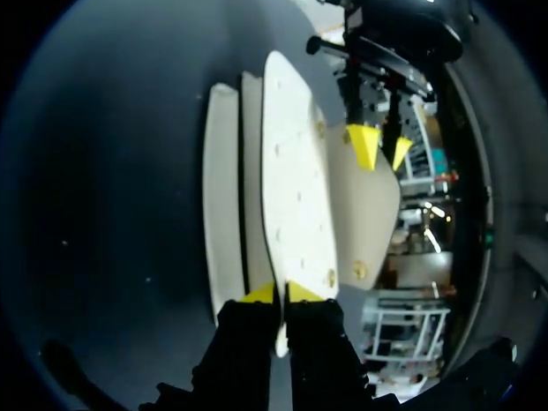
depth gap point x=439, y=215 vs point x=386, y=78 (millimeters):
2996
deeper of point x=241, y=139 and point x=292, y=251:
point x=241, y=139
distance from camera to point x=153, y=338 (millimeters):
74
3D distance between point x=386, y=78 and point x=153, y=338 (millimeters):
268
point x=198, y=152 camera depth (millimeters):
121
